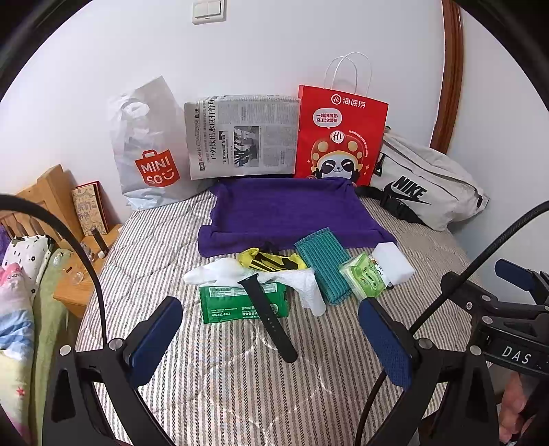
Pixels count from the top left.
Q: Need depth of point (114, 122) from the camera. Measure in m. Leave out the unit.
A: 0.286
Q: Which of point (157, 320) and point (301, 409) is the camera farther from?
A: point (301, 409)
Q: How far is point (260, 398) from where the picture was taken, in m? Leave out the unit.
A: 0.204
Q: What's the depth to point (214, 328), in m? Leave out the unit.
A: 0.274
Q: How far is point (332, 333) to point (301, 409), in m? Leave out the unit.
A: 0.119
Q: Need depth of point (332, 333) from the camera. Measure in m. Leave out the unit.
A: 0.272
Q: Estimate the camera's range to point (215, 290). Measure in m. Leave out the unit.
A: 0.287
